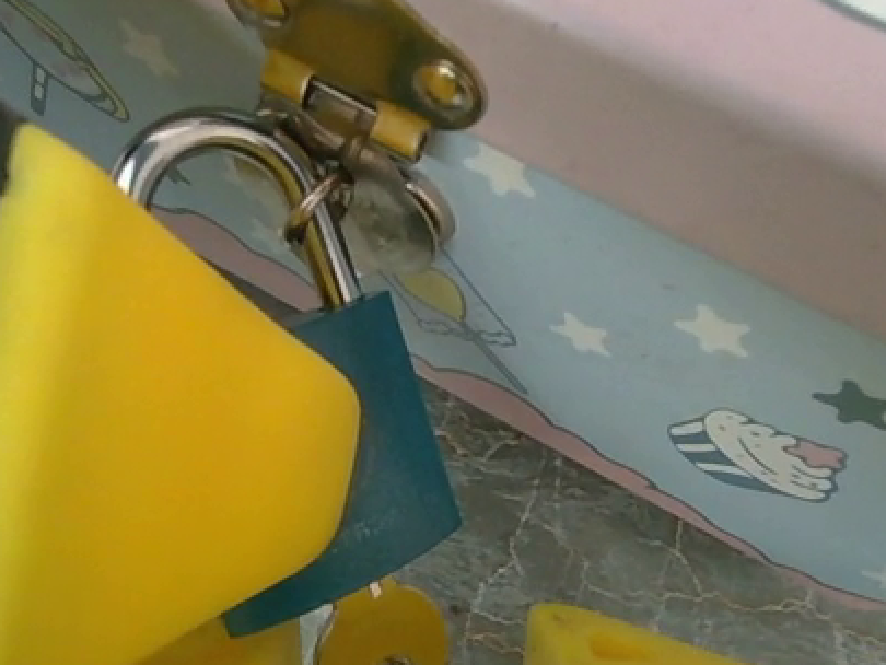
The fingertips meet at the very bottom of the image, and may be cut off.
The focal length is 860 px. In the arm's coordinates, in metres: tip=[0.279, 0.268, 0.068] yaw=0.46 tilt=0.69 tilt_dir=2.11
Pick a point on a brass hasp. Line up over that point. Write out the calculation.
Brass hasp: pixel (351, 33)
Spot straight below the gripper: (419, 639)
Gap right in the image ≈ -0.003 m
Gap up in the image ≈ 0.051 m
Image right, in the arm's axes = (cos(yaw), sin(yaw)) = (cos(0.46), sin(0.46)) = (0.896, 0.444)
Image up, in the arm's axes = (-sin(yaw), cos(yaw)) = (-0.444, 0.896)
Move = gap right × image right + gap up × image up = -0.003 × (0.896, 0.444) + 0.051 × (-0.444, 0.896) = (-0.025, 0.044) m
New position = tip + move = (0.279, 0.268) + (-0.025, 0.044) = (0.254, 0.312) m
Length of the move = √((-0.025)² + 0.044²) = 0.051 m
Lined up to begin with (within 0.02 m)? 0.051 ≥ 0.02, so no
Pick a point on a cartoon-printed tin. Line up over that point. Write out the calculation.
Cartoon-printed tin: pixel (755, 71)
Spot straight below the gripper: (419, 639)
Gap right in the image ≈ 0.025 m
Gap up in the image ≈ 0.041 m
Image right, in the arm's axes = (cos(yaw), sin(yaw)) = (cos(0.46), sin(0.46)) = (0.896, 0.444)
Image up, in the arm's axes = (-sin(yaw), cos(yaw)) = (-0.444, 0.896)
Move = gap right × image right + gap up × image up = 0.025 × (0.896, 0.444) + 0.041 × (-0.444, 0.896) = (0.004, 0.048) m
New position = tip + move = (0.279, 0.268) + (0.004, 0.048) = (0.283, 0.316) m
Length of the move = √(0.004² + 0.048²) = 0.048 m
Lined up to begin with (within 0.02 m)? 0.048 ≥ 0.02, so no
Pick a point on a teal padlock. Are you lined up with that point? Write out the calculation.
Teal padlock: pixel (375, 462)
Spot straight below the gripper: (419, 639)
Gap right in the image ≈ -0.002 m
Gap up in the image ≈ 0.018 m
Image right, in the arm's axes = (cos(yaw), sin(yaw)) = (cos(0.46), sin(0.46)) = (0.896, 0.444)
Image up, in the arm's axes = (-sin(yaw), cos(yaw)) = (-0.444, 0.896)
Move = gap right × image right + gap up × image up = -0.002 × (0.896, 0.444) + 0.018 × (-0.444, 0.896) = (-0.010, 0.015) m
New position = tip + move = (0.279, 0.268) + (-0.010, 0.015) = (0.269, 0.283) m
Length of the move = √((-0.010)² + 0.015²) = 0.018 m
Lined up (within 0.02 m)? 0.018 < 0.02, so yes
